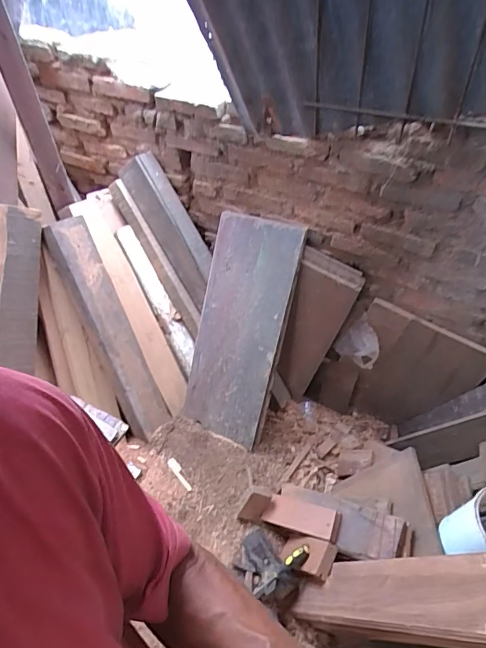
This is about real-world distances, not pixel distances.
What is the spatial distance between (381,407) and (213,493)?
0.69 m

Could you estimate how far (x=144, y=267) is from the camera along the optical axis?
1473 millimetres

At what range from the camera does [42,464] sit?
0.23 m

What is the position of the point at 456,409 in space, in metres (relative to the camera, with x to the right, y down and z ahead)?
(0.671, 0.267, 1.372)

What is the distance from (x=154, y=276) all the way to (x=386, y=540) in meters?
1.05

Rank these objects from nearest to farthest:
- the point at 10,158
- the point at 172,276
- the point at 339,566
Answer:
the point at 339,566, the point at 10,158, the point at 172,276

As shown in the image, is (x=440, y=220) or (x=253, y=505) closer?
(x=440, y=220)

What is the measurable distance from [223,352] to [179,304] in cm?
25.3

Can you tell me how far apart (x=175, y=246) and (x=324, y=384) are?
748 millimetres

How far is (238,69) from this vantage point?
0.93 m

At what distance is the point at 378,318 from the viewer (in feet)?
4.57

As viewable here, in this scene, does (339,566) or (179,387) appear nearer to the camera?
(339,566)

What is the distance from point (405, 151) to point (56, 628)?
106.3cm

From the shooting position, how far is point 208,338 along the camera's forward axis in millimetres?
1434

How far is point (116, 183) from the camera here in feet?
4.55

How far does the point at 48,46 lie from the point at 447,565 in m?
1.58

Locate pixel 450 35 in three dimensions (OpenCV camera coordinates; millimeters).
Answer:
(335, -465, 705)

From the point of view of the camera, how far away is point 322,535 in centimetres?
117.9

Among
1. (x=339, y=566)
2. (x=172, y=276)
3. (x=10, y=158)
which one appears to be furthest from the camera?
(x=172, y=276)

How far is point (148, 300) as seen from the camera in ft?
4.88

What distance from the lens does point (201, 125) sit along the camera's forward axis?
1.18 meters

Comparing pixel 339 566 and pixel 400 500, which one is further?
pixel 400 500

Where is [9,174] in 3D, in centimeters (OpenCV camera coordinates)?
(-65.4, -41.9, 122.5)
